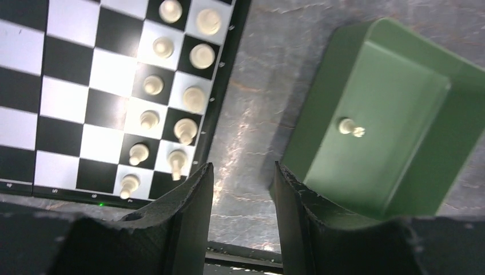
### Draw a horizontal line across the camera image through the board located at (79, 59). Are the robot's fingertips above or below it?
The robot's fingertips appear below the board located at (79, 59) in the camera image.

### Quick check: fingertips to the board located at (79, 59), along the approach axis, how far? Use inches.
I'd say 3.5 inches.

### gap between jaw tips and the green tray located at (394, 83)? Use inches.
roughly 9.1 inches

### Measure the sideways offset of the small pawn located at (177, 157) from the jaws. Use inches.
From here, 2.4 inches to the left.

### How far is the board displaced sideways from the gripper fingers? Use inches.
Around 5.0 inches to the left.

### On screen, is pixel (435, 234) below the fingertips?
Yes.

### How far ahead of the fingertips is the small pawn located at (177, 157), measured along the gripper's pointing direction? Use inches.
The small pawn located at (177, 157) is 1.9 inches ahead.

